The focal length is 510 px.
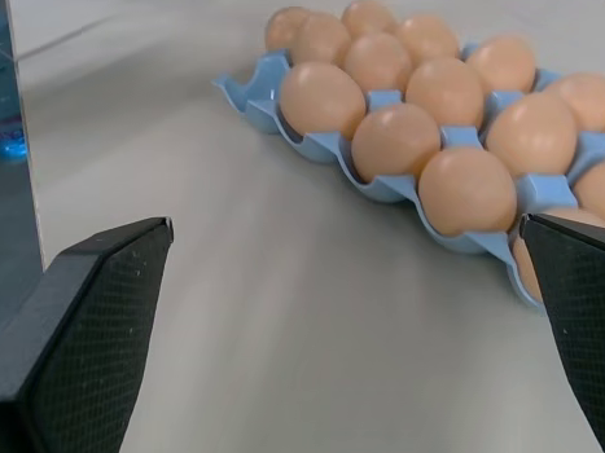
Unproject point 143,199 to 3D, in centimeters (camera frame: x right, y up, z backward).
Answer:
(-8.7, 1.5, -28.5)

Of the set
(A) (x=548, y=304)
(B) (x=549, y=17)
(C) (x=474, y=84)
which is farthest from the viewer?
(B) (x=549, y=17)

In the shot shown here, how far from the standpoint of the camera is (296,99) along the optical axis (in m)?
0.271

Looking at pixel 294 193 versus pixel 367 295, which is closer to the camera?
pixel 367 295

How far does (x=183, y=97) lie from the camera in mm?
355

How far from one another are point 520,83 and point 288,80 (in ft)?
0.459

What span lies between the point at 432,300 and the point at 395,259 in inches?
1.11

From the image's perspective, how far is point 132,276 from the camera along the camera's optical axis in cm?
8.4

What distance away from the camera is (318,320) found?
22.5 centimetres

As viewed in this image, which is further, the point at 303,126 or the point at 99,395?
the point at 303,126

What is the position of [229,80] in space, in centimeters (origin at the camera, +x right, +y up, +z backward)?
(-4.4, 9.0, -31.2)

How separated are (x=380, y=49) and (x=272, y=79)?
0.238 feet

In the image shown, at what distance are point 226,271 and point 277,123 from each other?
0.090 meters

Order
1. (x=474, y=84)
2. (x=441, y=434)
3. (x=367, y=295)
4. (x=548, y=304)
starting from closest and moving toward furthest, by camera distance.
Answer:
(x=548, y=304), (x=441, y=434), (x=367, y=295), (x=474, y=84)

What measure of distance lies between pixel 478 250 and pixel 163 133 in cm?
20.6

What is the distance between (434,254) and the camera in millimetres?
246

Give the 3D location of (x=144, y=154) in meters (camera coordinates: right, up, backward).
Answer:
(-0.096, 0.044, -0.313)

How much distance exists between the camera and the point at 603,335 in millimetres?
75

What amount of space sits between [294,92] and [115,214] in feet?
0.379

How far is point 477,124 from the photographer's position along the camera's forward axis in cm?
27.9

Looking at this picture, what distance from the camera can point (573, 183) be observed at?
252 millimetres

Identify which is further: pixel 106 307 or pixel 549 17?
pixel 549 17

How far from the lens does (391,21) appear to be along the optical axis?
1.102ft
